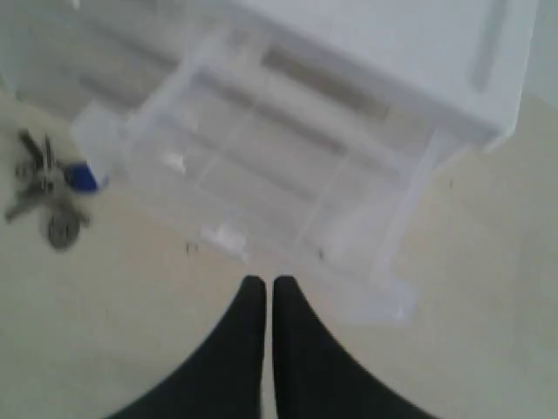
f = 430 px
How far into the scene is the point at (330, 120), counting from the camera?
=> 20 in
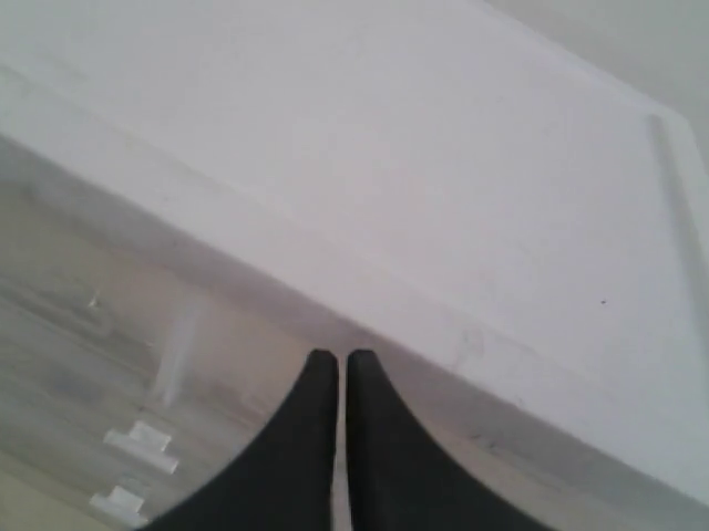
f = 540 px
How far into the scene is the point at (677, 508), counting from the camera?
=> 5 in
